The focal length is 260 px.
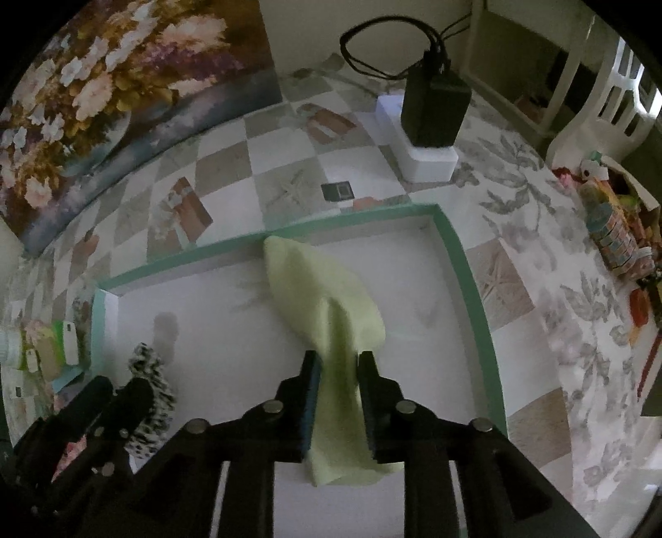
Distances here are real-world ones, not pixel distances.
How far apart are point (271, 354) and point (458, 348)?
0.125 metres

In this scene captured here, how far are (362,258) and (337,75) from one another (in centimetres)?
31.5

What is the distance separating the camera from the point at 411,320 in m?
0.163

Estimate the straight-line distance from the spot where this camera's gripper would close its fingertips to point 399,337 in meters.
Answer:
0.051

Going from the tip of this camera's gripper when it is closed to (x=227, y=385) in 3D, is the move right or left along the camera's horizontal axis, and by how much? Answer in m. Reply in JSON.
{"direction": "left", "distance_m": 0.076}

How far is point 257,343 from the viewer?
16.3 cm

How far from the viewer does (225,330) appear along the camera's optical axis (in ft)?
0.548

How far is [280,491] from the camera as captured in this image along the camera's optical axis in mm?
131

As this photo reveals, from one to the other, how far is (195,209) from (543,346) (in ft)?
1.072

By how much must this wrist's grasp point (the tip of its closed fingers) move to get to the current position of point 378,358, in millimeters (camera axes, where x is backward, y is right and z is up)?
(-27, 26, -6)

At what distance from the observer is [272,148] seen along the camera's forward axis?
0.225 m

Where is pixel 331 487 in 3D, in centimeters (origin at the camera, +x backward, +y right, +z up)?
(-13.1, -0.3, -12.9)

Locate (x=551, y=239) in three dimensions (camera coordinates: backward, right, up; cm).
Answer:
(-18.4, 21.8, 5.3)

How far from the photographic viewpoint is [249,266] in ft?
0.592

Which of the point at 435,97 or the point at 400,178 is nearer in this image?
the point at 435,97

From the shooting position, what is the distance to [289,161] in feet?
0.710

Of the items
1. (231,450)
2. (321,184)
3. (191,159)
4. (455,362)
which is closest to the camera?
(231,450)

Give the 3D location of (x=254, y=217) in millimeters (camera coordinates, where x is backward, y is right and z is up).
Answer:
(-198, -68, 62)

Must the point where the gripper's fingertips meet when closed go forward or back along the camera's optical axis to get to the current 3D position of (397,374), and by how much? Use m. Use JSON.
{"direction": "forward", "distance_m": 0.024}

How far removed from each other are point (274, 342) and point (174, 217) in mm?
164

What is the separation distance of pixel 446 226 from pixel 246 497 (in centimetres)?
17.5

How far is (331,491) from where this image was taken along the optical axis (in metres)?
0.130

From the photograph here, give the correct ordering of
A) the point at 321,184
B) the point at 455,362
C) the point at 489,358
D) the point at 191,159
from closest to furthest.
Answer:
the point at 489,358, the point at 455,362, the point at 321,184, the point at 191,159

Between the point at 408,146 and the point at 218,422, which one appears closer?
the point at 218,422

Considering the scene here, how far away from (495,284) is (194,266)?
23.4cm

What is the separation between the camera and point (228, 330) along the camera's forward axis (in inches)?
6.56

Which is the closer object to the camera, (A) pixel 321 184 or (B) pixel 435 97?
(B) pixel 435 97
